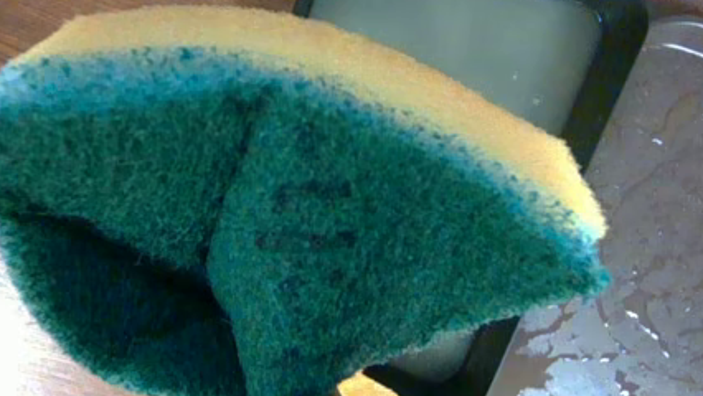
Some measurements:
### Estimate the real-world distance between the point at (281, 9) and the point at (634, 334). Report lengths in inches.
12.3 inches.

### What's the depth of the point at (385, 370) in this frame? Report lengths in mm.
363 millimeters.

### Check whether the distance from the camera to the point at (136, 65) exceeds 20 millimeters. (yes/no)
Yes.

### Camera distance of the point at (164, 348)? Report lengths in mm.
75 millimeters.

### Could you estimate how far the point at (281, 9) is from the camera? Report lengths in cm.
33.4 centimeters.

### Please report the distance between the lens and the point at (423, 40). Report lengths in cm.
34.1 centimeters.

